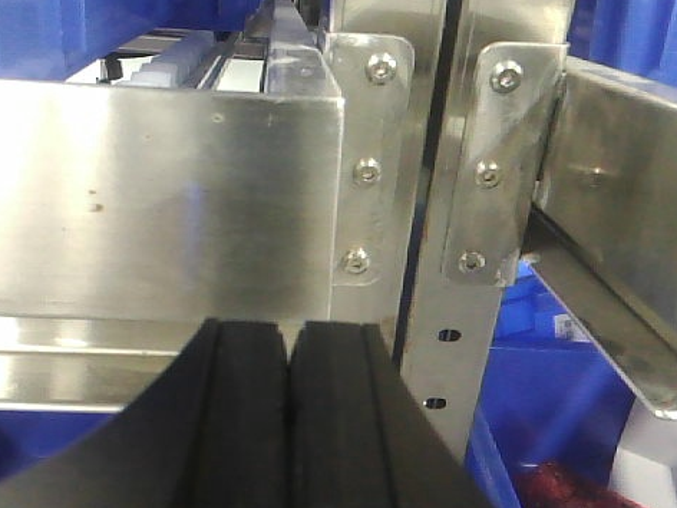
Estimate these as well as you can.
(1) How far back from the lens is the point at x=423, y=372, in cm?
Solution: It's roughly 39.8 cm from the lens.
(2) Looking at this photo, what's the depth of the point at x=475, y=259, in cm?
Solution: That's 36.8 cm.
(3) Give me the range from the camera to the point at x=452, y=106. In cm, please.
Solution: The point at x=452, y=106 sits about 32.4 cm away.
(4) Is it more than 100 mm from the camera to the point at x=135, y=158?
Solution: yes
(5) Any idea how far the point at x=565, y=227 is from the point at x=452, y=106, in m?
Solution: That's roughly 0.074 m.
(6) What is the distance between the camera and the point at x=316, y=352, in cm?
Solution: Somewhere near 10.1 cm.
